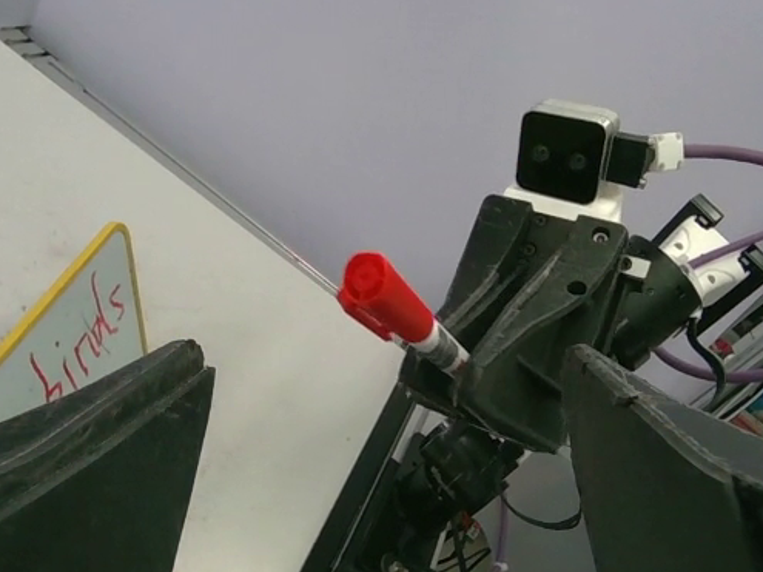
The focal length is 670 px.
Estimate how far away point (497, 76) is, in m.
0.79
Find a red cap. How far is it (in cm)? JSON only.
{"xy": [381, 302], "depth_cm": 14.6}
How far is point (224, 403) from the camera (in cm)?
65.1
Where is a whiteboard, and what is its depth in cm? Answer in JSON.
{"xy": [77, 336], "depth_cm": 40.1}
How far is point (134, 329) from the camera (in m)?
0.48
